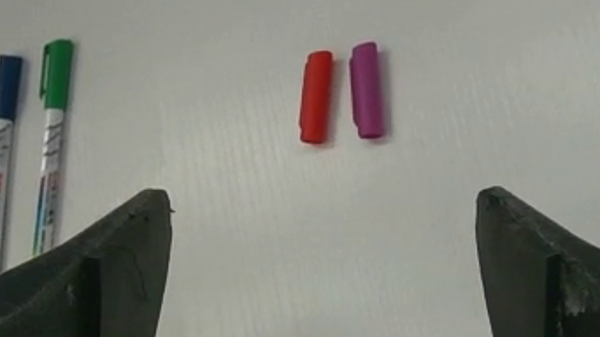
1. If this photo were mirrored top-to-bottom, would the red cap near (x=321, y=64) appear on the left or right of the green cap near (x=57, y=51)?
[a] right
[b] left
[a] right
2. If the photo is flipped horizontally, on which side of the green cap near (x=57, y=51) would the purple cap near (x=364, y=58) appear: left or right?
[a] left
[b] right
[a] left
